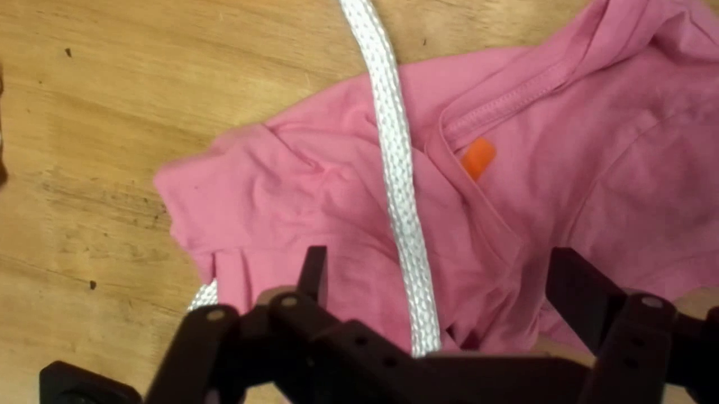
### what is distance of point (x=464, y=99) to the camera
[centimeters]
I'd say 18.7 cm.

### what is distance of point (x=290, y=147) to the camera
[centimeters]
I'd say 20.0 cm.

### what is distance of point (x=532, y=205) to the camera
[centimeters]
I'd say 19.8 cm.

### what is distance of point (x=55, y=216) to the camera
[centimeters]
I'd say 26.7 cm.

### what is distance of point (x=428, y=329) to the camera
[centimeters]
I'd say 19.4 cm.

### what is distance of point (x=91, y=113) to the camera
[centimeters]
I'd say 24.2 cm.

